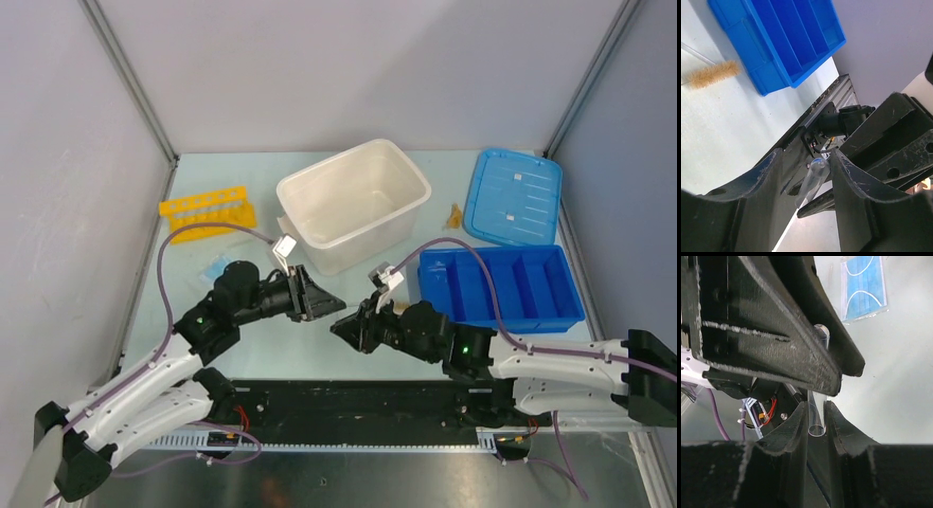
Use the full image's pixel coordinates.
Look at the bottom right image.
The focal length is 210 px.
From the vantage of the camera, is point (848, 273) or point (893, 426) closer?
point (893, 426)

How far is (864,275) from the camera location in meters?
0.432

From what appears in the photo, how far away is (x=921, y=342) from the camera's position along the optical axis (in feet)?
1.014

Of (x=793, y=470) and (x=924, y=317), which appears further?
(x=924, y=317)

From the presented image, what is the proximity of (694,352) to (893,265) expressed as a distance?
41.9cm

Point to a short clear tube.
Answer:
[817, 414]

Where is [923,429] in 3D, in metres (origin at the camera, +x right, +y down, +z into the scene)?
(0.158, 0.064, 0.267)

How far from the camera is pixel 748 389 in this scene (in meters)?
0.382

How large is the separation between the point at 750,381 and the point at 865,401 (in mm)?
202

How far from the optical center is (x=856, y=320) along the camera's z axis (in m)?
0.403

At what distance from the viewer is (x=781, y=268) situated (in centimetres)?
13.7

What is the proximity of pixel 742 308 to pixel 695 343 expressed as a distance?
0.112ft

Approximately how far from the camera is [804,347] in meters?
0.105

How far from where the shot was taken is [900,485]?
0.096 feet

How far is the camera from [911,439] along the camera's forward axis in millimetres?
272

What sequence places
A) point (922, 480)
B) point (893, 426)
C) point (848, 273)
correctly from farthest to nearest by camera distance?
point (848, 273) > point (893, 426) > point (922, 480)

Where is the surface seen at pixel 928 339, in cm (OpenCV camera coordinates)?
(18.7, -6.5, 30.4)

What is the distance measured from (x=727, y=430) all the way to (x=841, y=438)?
1.649ft
